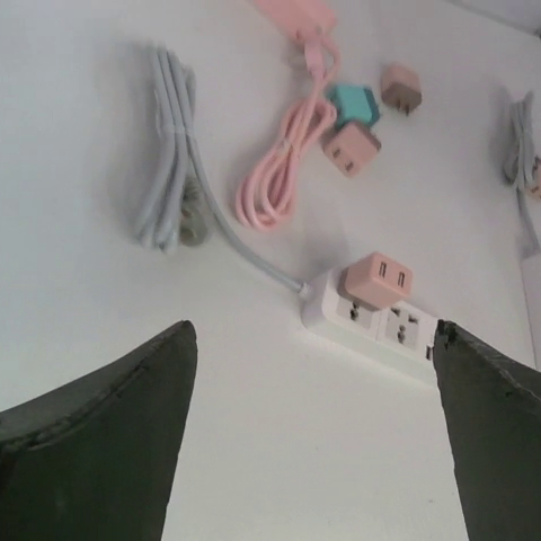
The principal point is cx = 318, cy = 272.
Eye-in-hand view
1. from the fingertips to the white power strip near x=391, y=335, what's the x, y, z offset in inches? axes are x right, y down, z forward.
(2.4, 1.4, 10.0)
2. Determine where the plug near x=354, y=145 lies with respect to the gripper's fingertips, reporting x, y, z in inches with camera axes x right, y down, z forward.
(1.4, -5.5, 12.6)
